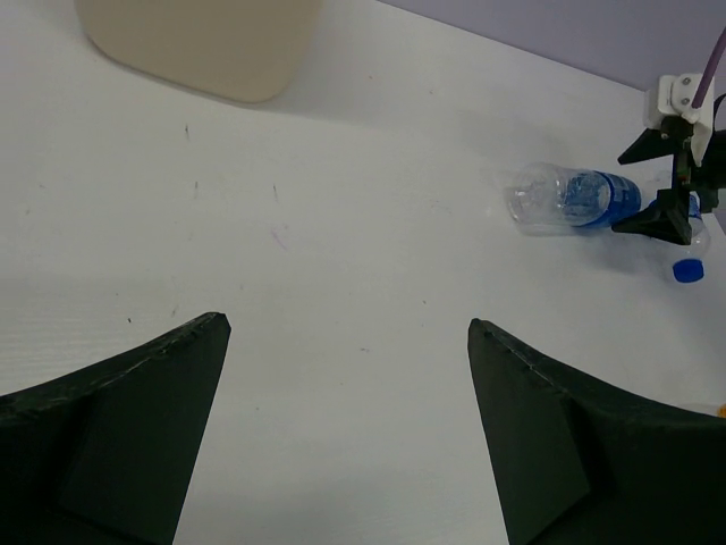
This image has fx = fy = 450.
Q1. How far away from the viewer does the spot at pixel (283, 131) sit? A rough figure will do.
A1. 0.40 m

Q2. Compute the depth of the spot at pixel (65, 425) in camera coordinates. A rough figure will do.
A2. 0.07 m

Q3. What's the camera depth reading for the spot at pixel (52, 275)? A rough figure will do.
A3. 0.28 m

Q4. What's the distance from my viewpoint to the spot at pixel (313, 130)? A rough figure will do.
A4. 0.42 m

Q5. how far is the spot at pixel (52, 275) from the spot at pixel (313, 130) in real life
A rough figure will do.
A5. 0.25 m

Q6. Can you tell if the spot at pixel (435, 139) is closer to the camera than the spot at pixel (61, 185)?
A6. No

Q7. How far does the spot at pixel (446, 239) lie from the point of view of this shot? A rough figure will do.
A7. 0.43 m

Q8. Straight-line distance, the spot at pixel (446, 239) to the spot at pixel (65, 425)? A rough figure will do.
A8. 0.39 m

